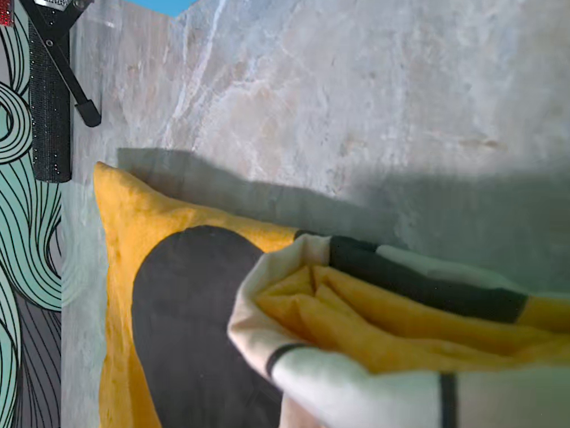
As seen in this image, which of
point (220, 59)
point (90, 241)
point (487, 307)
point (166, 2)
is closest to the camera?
point (487, 307)

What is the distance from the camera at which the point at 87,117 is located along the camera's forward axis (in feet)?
1.273

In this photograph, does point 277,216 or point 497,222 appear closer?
point 497,222

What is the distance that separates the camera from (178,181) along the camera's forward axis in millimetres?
227

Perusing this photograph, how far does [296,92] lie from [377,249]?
63 millimetres

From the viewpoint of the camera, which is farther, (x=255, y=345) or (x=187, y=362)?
(x=187, y=362)

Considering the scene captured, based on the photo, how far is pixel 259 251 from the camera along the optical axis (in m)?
0.124

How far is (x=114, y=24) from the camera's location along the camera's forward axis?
0.349 meters

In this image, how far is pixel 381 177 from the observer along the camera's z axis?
0.326 ft

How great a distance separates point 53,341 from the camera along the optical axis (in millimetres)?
690

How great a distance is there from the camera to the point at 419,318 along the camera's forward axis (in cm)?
7.9

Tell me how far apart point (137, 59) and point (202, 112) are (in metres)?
0.127

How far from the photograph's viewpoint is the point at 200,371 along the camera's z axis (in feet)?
0.503

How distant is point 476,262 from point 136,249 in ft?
0.571

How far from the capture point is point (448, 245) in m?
0.083

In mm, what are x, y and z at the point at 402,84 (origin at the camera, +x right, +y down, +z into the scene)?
(30, -29, 95)

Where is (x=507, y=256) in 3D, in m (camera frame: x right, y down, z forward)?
(0.045, 0.008, 0.073)

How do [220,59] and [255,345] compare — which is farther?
[220,59]

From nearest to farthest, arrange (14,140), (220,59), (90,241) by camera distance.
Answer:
(220,59), (90,241), (14,140)

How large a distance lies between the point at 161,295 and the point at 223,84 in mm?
93

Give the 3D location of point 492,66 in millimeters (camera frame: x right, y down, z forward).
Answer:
(42, -27, 76)

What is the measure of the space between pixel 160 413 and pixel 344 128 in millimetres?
153

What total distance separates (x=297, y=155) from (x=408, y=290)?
0.204 ft
